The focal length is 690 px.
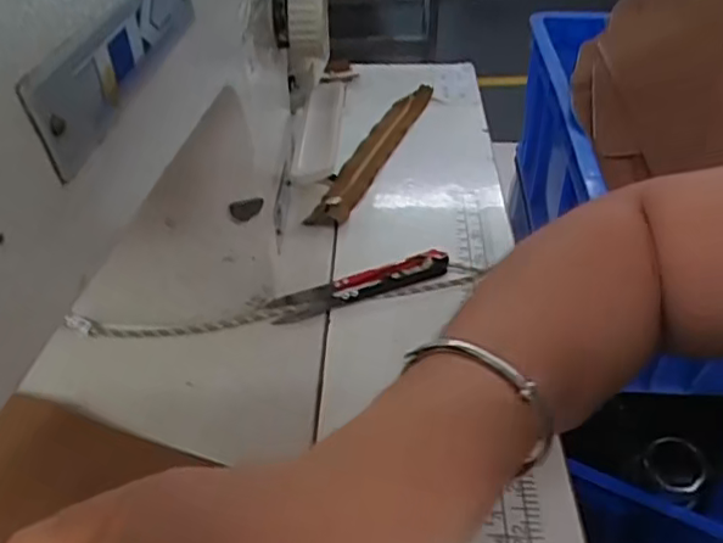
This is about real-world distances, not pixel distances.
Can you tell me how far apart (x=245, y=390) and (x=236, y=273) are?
0.197 feet

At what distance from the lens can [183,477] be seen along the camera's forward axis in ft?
0.711

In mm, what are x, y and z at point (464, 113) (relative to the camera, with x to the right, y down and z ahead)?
(86, -132, 576)

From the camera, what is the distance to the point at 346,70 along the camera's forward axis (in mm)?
618

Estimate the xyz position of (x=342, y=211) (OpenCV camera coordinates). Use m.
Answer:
(-0.012, -0.039, 0.449)

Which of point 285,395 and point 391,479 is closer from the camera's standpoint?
point 391,479

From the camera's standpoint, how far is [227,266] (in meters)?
0.350

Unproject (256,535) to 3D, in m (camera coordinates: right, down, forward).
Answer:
(-0.031, 0.077, 0.201)

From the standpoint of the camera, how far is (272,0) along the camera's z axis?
0.353 meters

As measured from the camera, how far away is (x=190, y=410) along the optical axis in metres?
0.330

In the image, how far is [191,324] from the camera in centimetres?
36.6

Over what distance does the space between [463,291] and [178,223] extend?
0.528 ft

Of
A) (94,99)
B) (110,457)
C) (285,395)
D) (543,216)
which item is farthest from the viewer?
(543,216)

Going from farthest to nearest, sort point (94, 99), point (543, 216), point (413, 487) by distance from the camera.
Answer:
point (543, 216) > point (413, 487) > point (94, 99)

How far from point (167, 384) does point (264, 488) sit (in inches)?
5.54

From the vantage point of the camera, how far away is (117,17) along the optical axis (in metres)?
0.181

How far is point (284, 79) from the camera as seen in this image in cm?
42.1

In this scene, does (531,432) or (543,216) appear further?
(543,216)

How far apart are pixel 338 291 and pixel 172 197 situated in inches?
4.40

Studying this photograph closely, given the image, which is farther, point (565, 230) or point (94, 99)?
point (565, 230)

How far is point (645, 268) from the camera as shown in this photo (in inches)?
12.05

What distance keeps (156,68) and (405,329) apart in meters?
0.211
